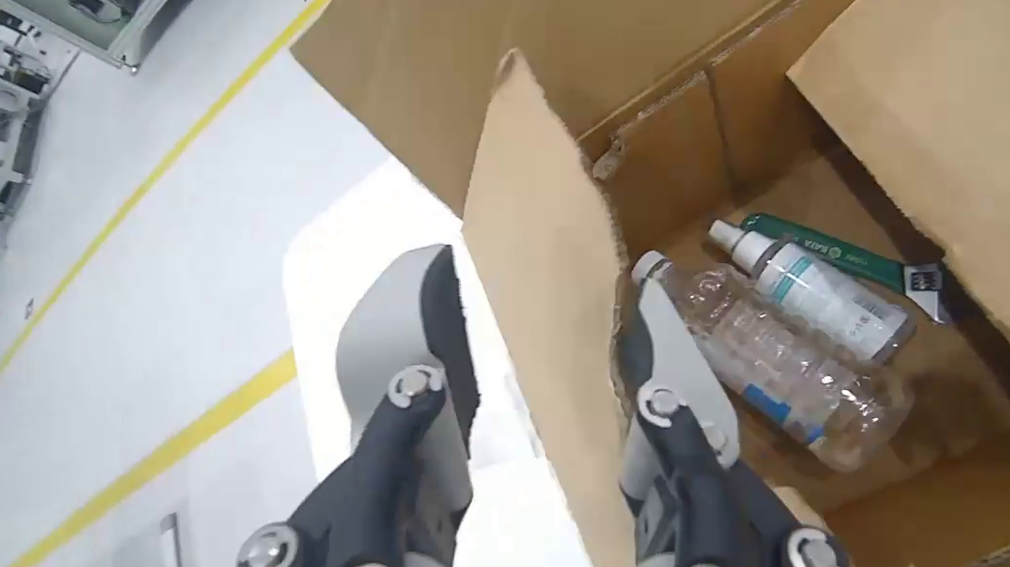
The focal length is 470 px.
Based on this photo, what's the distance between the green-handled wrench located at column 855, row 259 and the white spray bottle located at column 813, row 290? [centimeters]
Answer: 5.8 centimeters
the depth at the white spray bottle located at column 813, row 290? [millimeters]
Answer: 267 millimeters
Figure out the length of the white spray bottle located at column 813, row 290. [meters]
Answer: 0.134 meters
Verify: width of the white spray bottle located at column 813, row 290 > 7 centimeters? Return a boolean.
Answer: false
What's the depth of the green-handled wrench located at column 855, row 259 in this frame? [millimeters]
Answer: 297 millimeters
